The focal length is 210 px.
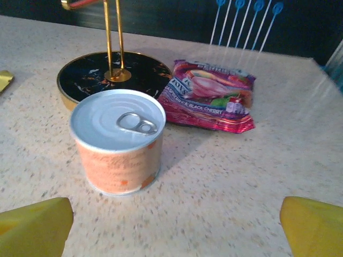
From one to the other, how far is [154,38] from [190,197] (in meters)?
0.367

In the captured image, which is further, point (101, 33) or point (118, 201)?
point (101, 33)

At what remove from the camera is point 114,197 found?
0.184 m

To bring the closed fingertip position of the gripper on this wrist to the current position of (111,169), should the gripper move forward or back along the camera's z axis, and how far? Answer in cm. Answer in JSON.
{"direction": "forward", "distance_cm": 6.4}

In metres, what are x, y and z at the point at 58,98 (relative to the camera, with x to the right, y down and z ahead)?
(-0.149, -0.042, 0.272)

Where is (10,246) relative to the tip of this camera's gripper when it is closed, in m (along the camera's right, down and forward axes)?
(-0.049, -0.001, -0.032)

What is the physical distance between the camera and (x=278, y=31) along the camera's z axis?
16.87 inches

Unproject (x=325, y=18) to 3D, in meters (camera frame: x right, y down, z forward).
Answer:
(0.301, -0.220, 0.407)

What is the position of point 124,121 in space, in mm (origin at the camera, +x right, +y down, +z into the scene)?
(-38, -7, 167)

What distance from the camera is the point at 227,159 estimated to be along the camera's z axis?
229 mm

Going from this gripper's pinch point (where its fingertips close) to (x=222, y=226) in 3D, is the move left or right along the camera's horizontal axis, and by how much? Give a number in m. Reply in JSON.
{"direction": "right", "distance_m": 0.041}

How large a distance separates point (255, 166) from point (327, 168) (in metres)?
0.087

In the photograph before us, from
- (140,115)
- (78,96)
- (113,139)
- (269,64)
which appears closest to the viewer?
(113,139)

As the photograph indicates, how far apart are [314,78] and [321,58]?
10.5cm

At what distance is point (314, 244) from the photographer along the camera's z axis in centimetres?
7.3

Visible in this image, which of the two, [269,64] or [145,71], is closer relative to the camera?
[145,71]

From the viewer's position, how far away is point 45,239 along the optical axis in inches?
3.04

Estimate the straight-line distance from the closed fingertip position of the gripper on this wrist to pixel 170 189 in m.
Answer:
0.105

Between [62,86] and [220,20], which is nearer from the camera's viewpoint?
[62,86]

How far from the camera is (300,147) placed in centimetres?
25.5

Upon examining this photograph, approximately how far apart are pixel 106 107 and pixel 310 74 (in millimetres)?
405

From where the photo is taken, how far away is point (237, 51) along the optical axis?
0.445 m

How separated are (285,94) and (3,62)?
1.465ft

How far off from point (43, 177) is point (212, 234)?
0.158 metres

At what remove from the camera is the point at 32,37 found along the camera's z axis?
391 millimetres

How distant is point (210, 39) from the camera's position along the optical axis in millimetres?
451

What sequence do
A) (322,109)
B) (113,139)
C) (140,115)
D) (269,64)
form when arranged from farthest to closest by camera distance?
(269,64) → (322,109) → (140,115) → (113,139)
